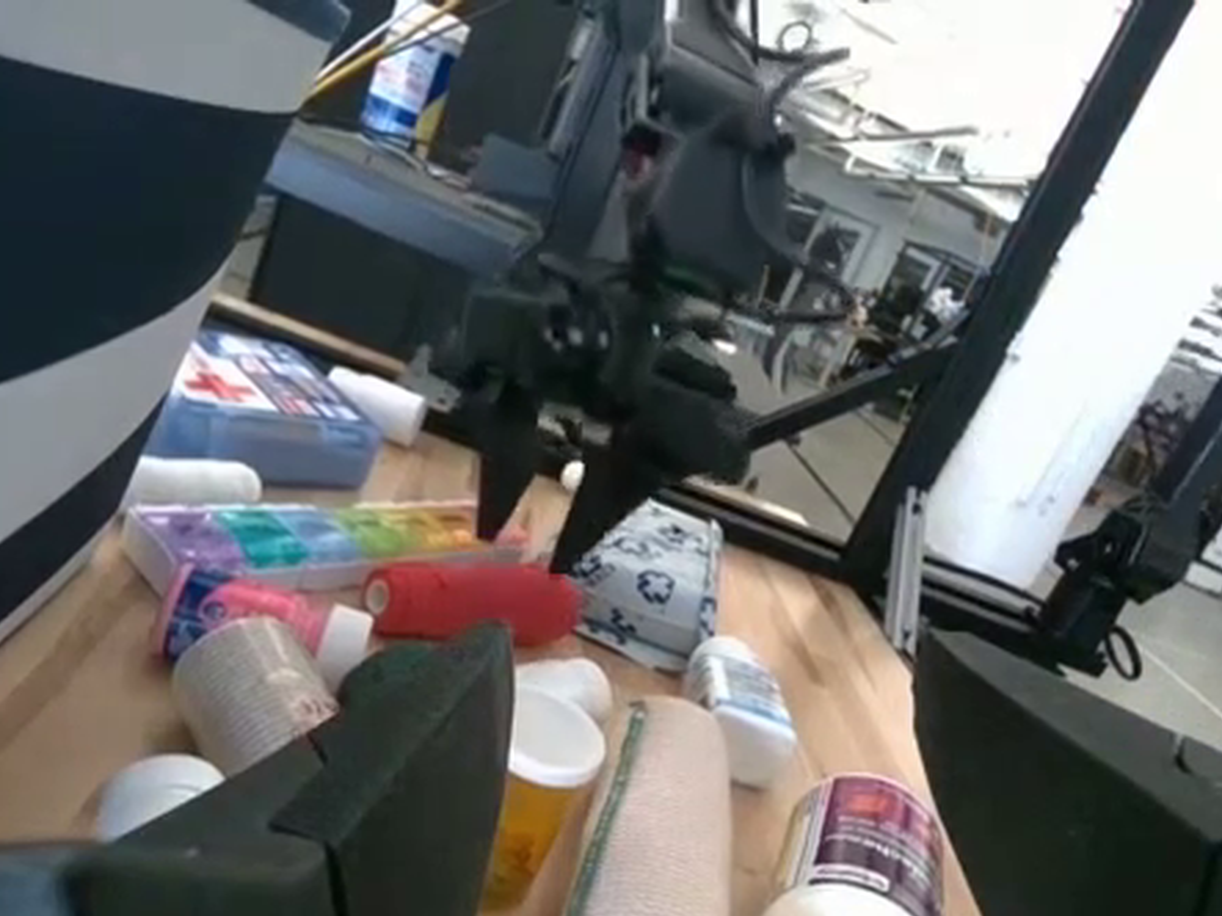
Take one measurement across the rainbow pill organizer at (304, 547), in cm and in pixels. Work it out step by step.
True size ≈ 20.3 cm
Edges: (125, 550), (525, 546)
Size in pixels = √((525 - 125)² + (550 - 546)²) = 400 px
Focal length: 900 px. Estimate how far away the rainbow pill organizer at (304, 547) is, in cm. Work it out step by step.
Distance from the camera = focal length × true size / size in pixels = 900 × 20.3 / 400 = 45.7 cm
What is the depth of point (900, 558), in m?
0.79
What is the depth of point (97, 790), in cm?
26.6
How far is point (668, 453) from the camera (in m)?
0.42
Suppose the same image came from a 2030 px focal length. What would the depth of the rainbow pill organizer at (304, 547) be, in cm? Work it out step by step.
Distance from the camera = focal length × true size / size in pixels = 2030 × 20.3 / 400 = 103.0 cm
